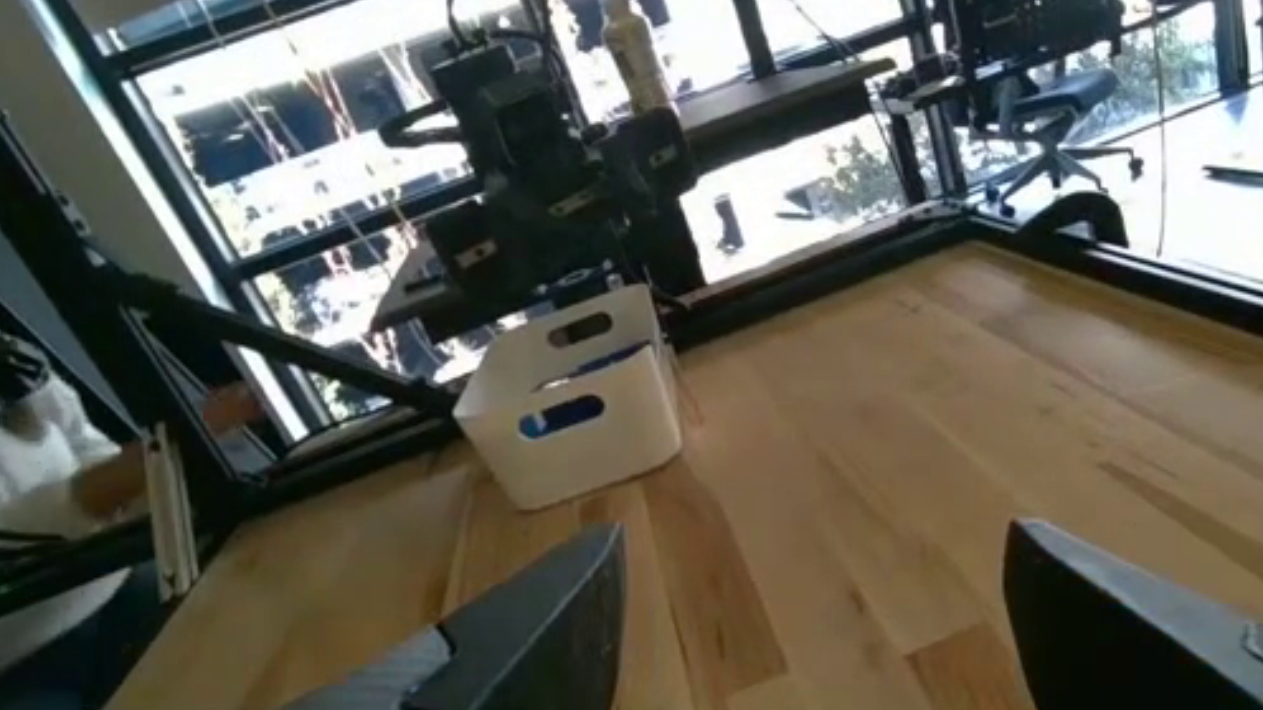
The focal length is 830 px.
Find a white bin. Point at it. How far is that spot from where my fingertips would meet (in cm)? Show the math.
Where the fingertips would meet: pixel (828, 555), depth ~ 10.9 cm
White bin: pixel (564, 412), depth ~ 53.9 cm
Forward = object depth - fingertip depth = 53.9 - 10.9 = 43.0 cm
Right of the fingertips ~ -13.1 cm
Down from the fingertips ~ -2.0 cm
Straight-line distance = sqrt(forward**2 + right**2 + down**2) = sqrt(43.0**2 + (-13.1)**2 + (-2.0)**2) = 45.0 cm
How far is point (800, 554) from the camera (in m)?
0.42
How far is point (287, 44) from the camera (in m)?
2.67
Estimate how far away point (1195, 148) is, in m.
3.90
